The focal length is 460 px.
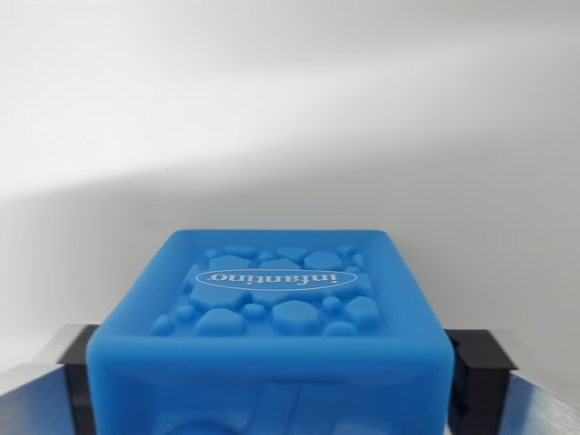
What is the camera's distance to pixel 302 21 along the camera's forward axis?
10.1cm

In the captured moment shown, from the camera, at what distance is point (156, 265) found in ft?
0.32

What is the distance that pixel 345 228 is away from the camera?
115 mm

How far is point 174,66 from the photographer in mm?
103

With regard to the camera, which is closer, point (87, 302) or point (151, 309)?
point (151, 309)

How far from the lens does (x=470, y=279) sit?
0.12 m

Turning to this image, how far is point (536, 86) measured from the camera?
10.5 cm

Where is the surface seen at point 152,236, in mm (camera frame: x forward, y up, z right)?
(115, -4, -36)

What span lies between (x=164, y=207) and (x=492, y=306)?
8.8 cm

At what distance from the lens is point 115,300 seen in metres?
0.12

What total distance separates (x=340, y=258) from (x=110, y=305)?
6.2cm

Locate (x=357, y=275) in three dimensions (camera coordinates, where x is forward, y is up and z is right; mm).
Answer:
(94, -12, 12)

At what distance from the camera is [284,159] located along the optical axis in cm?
10.9

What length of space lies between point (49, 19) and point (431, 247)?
0.10 m

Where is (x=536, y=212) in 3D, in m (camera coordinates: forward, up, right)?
(0.114, 0.002, 0.059)

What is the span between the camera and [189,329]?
3.06 inches

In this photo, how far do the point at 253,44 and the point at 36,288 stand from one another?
0.270ft

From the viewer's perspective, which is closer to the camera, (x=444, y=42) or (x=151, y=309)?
(x=151, y=309)

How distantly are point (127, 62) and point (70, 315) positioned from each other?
0.07 m

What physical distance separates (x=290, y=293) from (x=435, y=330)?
27 mm

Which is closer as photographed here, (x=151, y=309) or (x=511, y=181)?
(x=151, y=309)
